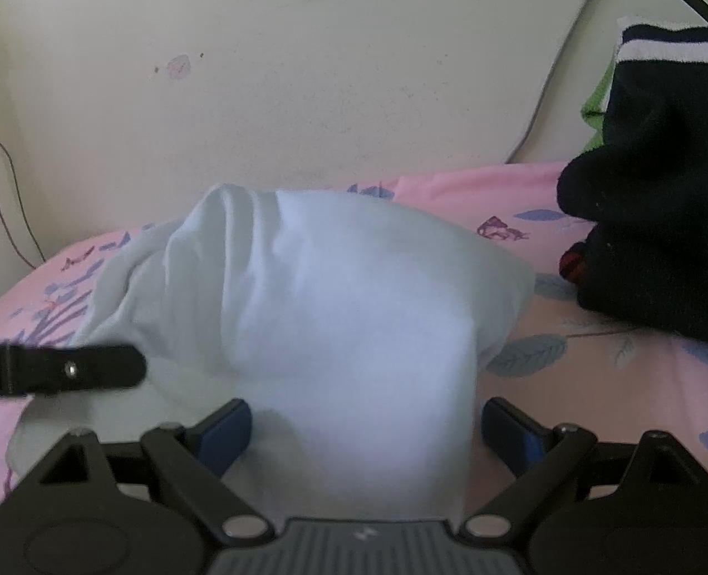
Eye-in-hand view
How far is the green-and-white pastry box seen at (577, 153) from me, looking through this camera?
no green-and-white pastry box in this image
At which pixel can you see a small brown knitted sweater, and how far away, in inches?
small brown knitted sweater not found
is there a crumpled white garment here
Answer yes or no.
yes
